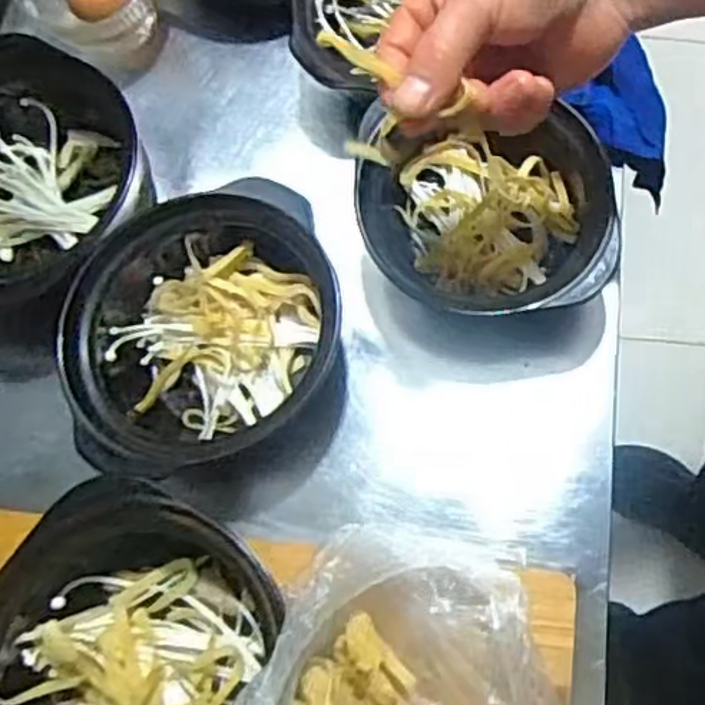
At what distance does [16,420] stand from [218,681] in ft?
0.76

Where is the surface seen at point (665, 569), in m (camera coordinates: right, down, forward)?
(0.460, 0.309, 1.183)

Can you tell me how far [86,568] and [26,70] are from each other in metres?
0.33

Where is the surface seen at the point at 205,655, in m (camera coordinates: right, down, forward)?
(-0.074, 0.165, 0.526)

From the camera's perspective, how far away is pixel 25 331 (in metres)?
0.68

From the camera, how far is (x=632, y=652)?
1.02m

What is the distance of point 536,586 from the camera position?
53.7 cm

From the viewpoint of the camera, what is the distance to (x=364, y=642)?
0.48 metres

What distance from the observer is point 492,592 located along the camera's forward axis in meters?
0.49

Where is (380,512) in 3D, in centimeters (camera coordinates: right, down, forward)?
(2.6, 10.3, 58.7)

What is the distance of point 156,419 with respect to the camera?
23.91 inches

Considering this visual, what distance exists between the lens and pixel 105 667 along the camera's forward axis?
535 millimetres

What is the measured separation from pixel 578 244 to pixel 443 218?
0.10 meters

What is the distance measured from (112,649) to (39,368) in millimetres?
215

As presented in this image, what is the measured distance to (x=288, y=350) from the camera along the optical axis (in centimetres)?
59.1

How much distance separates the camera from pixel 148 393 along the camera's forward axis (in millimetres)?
591
